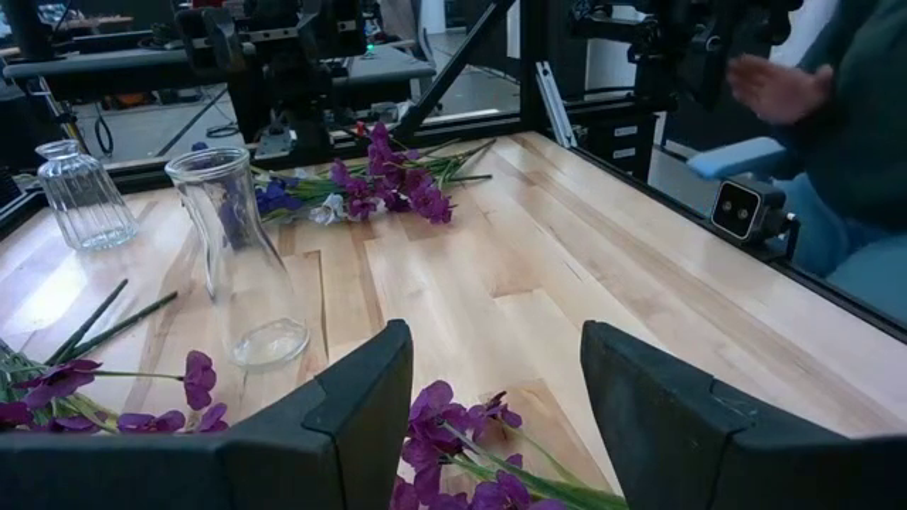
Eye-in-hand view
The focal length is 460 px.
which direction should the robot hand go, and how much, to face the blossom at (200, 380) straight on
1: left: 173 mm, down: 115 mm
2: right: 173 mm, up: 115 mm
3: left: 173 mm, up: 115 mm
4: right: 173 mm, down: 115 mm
1
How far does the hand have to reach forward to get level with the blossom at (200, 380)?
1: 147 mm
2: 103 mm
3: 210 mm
1
